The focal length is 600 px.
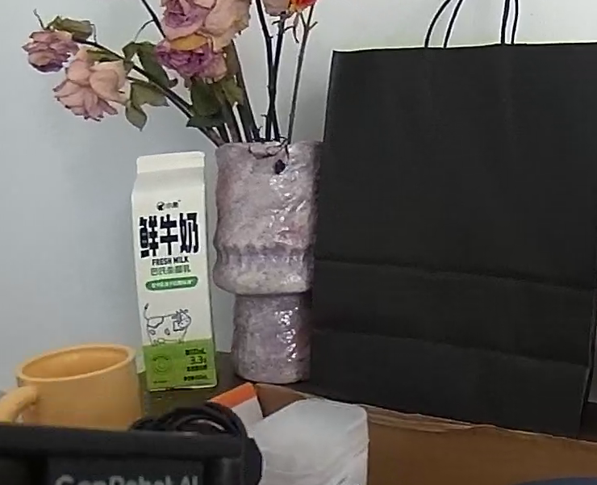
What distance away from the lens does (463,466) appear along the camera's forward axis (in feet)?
0.986

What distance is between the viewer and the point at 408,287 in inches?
20.30

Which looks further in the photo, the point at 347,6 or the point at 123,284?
the point at 123,284

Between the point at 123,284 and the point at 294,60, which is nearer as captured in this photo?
the point at 294,60

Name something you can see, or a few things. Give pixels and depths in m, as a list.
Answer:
- jar (315, 474): 0.244 m

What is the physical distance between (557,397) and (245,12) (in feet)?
1.430

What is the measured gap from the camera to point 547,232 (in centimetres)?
44.5

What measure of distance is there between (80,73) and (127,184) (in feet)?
1.006

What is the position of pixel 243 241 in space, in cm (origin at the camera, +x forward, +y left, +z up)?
(58.2, 5.3, 0.2)

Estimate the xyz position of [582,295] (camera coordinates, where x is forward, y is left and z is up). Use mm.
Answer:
(429, -219, -35)

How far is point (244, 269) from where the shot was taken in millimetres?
584

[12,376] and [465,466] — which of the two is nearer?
[465,466]

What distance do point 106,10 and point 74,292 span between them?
0.440 meters

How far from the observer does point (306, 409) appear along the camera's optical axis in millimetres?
291

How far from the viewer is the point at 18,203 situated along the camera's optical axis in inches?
38.81

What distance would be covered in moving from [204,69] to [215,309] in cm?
27.0

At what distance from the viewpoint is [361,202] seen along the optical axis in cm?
53.9

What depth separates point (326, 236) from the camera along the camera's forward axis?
559 millimetres
